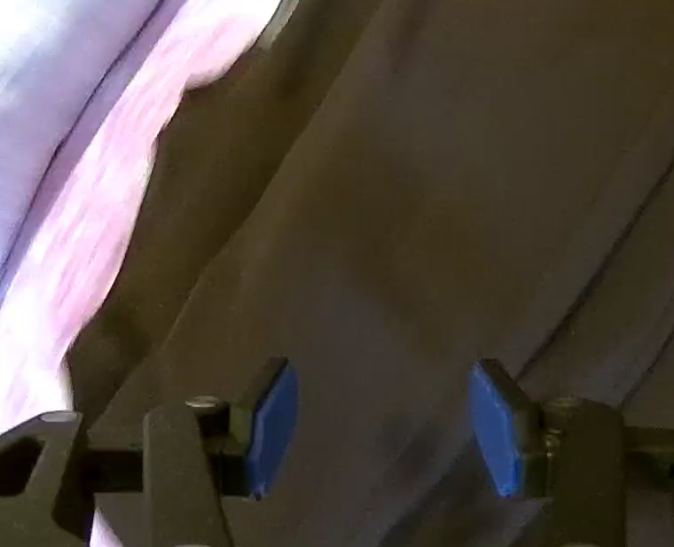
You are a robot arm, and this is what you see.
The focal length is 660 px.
**Question:** Depth reading at the spot at pixel (43, 289)?
[1] 26.1 centimetres [2] 37.3 centimetres
**Answer:** [2] 37.3 centimetres

**Question:** Depth reading at the spot at pixel (11, 275)?
[1] 39.3 centimetres [2] 81.6 centimetres
**Answer:** [1] 39.3 centimetres

**Question:** Depth reading at the spot at pixel (69, 269)?
[1] 14.9 centimetres [2] 36.0 centimetres [3] 23.2 centimetres [4] 55.9 centimetres
**Answer:** [2] 36.0 centimetres

**Question:** Depth reading at the spot at pixel (3, 471)?
[1] 41.6 centimetres [2] 24.7 centimetres [3] 8.7 centimetres [4] 14.6 centimetres
**Answer:** [3] 8.7 centimetres

**Question:** Depth reading at the spot at pixel (50, 33)?
[1] 35.6 centimetres [2] 70.0 centimetres
**Answer:** [1] 35.6 centimetres

